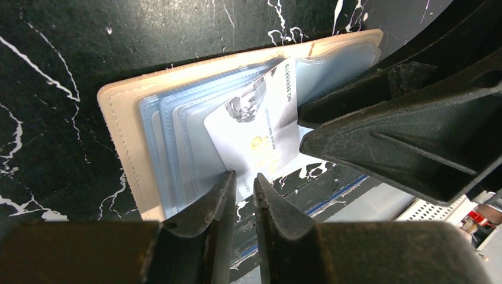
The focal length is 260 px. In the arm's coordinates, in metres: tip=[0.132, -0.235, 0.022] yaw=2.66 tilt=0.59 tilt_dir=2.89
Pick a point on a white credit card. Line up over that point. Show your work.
White credit card: at (251, 126)
Spot straight below the gripper: (238, 170)
Gap right in the image ≈ 0.009 m
Gap up in the image ≈ 0.028 m
Image right, in the arm's axes = (cos(yaw), sin(yaw)) = (cos(2.66), sin(2.66)) = (-0.886, 0.463)
Image up, in the arm's axes = (-sin(yaw), cos(yaw)) = (-0.463, -0.886)
Move = gap right × image right + gap up × image up = 0.009 × (-0.886, 0.463) + 0.028 × (-0.463, -0.886) = (-0.021, -0.021) m
Target = tip + move = (0.132, -0.235) + (-0.021, -0.021) = (0.111, -0.256) m
Length of the move = √((-0.021)² + (-0.021)²) = 0.030 m
Lined up before the move (within 0.02 m)? 0.030 ≥ 0.02, so no
